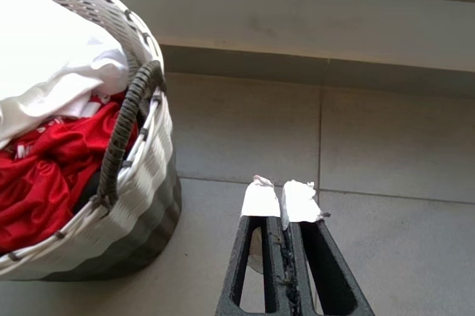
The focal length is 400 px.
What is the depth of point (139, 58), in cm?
45.0
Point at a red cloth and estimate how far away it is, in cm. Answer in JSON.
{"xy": [5, 202], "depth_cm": 34.6}
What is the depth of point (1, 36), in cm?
36.3
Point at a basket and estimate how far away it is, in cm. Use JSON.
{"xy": [108, 243], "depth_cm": 44.2}
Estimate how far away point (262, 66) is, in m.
0.770
